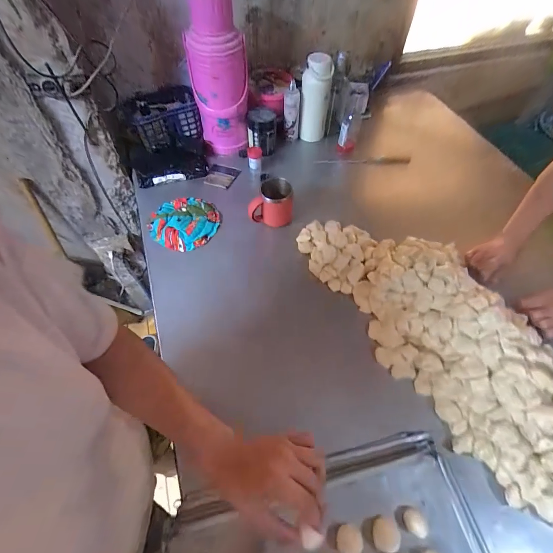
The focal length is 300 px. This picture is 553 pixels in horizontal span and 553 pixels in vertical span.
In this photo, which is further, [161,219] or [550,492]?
[161,219]

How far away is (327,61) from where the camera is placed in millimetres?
904

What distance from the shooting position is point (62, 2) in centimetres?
74.7

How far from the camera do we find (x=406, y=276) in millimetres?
651

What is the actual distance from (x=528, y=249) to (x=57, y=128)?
4.212 feet

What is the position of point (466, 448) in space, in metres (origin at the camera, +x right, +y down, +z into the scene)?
(0.334, 0.303, 0.528)

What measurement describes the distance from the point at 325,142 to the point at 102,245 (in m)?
0.91

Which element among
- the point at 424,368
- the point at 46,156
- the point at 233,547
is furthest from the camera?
the point at 46,156

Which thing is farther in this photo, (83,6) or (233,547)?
(83,6)

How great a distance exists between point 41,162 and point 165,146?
0.35 metres

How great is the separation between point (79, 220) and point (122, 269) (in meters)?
0.31

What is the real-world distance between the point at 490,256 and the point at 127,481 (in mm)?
854

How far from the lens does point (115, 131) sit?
35.08 inches

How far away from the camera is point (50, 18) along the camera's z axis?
2.150ft

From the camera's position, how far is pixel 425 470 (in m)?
0.50

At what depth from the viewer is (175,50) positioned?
0.87 m

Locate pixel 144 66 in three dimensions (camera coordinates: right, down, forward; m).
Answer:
(-0.433, -0.687, 0.982)

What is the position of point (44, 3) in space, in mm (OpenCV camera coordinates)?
(-488, -573, 631)

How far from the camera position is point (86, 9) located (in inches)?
29.35

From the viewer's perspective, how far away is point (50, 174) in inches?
35.45

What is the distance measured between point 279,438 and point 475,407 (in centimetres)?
42.1

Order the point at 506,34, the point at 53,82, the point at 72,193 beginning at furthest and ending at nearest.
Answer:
1. the point at 506,34
2. the point at 72,193
3. the point at 53,82

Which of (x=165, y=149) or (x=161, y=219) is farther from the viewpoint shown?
(x=165, y=149)
